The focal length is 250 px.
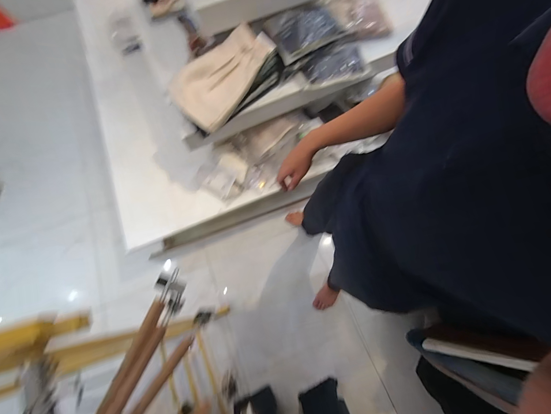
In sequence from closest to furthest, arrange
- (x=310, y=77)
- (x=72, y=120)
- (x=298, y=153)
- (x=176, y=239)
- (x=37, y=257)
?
(x=298, y=153) → (x=310, y=77) → (x=176, y=239) → (x=37, y=257) → (x=72, y=120)

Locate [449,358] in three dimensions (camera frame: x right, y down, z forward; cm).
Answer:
(62.3, 53.9, 91.1)

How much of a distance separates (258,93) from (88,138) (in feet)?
4.82

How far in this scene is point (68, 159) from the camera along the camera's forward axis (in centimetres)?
179.7

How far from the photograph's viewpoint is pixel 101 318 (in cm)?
128.5

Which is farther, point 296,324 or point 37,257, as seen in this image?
point 37,257

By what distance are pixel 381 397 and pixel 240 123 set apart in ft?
4.64

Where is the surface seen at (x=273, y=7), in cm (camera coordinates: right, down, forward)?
(-0.8, -75.7, 97.0)

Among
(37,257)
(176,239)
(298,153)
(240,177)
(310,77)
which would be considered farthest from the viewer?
(37,257)

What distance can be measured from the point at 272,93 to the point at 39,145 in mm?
1805

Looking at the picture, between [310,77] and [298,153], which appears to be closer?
[298,153]

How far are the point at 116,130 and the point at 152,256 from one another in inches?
36.18

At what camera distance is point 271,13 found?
986 millimetres

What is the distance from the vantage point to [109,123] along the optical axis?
1.71 m

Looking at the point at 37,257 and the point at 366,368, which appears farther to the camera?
the point at 37,257

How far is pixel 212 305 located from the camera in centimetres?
131.3

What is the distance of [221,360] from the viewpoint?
1178mm

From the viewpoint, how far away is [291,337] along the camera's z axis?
127.1 centimetres

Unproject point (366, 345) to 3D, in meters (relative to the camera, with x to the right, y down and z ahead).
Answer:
(0.456, 0.692, 1.275)

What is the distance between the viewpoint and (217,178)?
1240 mm

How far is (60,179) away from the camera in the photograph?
174.7cm

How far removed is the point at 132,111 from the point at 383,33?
4.953 feet

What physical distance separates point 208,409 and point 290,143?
119.1 cm
